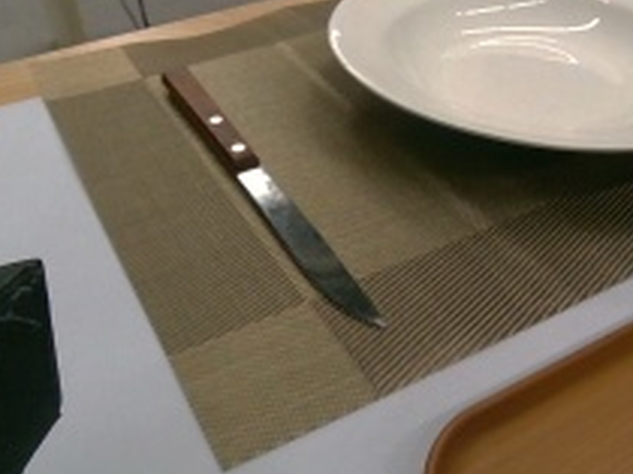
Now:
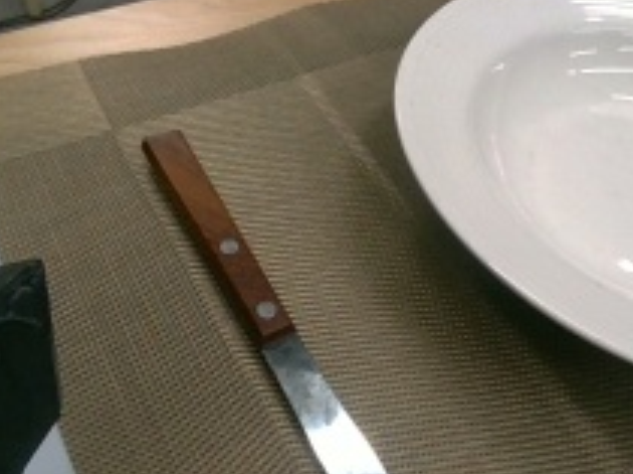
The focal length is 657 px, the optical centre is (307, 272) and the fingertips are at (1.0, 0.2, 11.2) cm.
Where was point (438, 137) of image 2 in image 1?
[359, 44]
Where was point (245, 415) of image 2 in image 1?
[223, 208]
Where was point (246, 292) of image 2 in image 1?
[225, 141]
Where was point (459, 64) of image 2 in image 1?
[380, 11]
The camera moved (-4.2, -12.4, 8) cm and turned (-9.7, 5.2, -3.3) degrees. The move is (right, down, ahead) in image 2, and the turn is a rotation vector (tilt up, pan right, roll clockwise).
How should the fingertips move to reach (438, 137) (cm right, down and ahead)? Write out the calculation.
Match in image 1: (359, 44)
Lens distortion: small
Without the rotation = (359, 44) rotated by (9.7, -5.2, 3.3) degrees = (318, -86)
Disparity in y = -86 - 137 = -223 px
Pixels from centre = -86 - 272 = -358 px
Depth = (focal length * move down - pixels from centre * move ahead) / disparity = (657 * (-12.4) - (-358) * 8) / (-223) = (-8146.8 - (-2864)) / (-223) = -5282.8 / (-223) = 23.7 cm
Right of the camera = (x - centre x) * depth / focal length = (438 - 307) * 23.7 / 657 = 4.7 cm
Down from the camera = (y - centre y) * depth / focal length = (137 - 272) * 23.7 / 657 = -4.9 cm
Offset = (right, down, depth) - fingertips = (4.7, -4.9, 23.7) - (1.0, 0.2, 11.2) = (3.7, -5.1, 12.5) cm
Between the fingers? no
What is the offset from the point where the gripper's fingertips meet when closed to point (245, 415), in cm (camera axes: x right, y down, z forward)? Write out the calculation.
Match in image 1: (223, 208)
Lens distortion: small
Without the rotation = (223, 208) rotated by (9.7, -5.2, 3.3) degrees = (165, 84)
Disparity in y = 84 - 415 = -331 px
Pixels from centre = 84 - 272 = -188 px
Depth = (focal length * move down - pixels from centre * move ahead) / disparity = (657 * (-12.4) - (-188) * 8) / (-331) = (-8146.8 - (-1504)) / (-331) = -6642.8 / (-331) = 20.1 cm
Right of the camera = (x - centre x) * depth / focal length = (245 - 307) * 20.1 / 657 = -1.9 cm
Down from the camera = (y - centre y) * depth / focal length = (415 - 272) * 20.1 / 657 = 4.4 cm
Offset = (right, down, depth) - fingertips = (-1.9, 4.4, 20.1) - (1.0, 0.2, 11.2) = (-2.9, 4.2, 8.9) cm
Between the fingers? no
